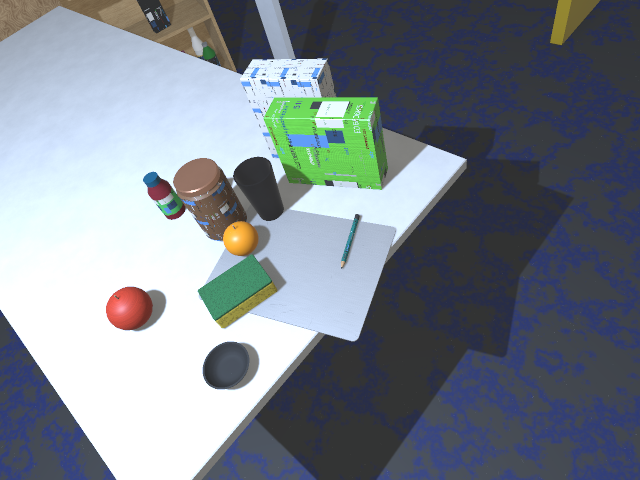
In this picture, how far from the camera is the bottle at column 164, row 196?
a) 1571 mm
b) 886 mm
b
How much distance separates the camera from the jar at column 208, row 197?
a) 1521 mm
b) 389 mm
c) 197 mm
d) 770 mm
d
Determine whether the box at column 329, row 140 is positioned at a distance of less than 300 mm from the camera.
a) No
b) Yes
a
need distance the bottle at column 164, row 196 to the jar at column 208, row 197
a) 106 mm
b) 165 mm
b
Who's closer to the camera, the sponge at column 237, row 291 or the spot at pixel column 508, row 410?
a) the sponge at column 237, row 291
b) the spot at pixel column 508, row 410
a
Of the spot at pixel column 515, row 298 and the spot at pixel column 296, row 115, which sits deeper in the scene?
a) the spot at pixel column 296, row 115
b) the spot at pixel column 515, row 298
b
